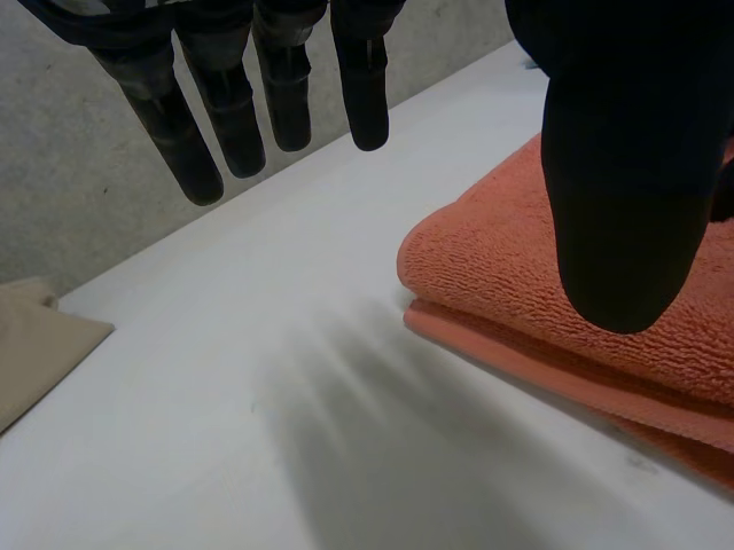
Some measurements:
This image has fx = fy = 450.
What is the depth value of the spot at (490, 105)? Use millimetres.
554 mm
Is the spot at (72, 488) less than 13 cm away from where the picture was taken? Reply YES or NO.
NO
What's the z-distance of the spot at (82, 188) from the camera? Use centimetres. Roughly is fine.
63 cm
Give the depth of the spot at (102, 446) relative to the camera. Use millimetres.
291 mm
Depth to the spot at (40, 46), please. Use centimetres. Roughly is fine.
56 cm
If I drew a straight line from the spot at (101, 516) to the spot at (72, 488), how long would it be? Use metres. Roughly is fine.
0.04 m
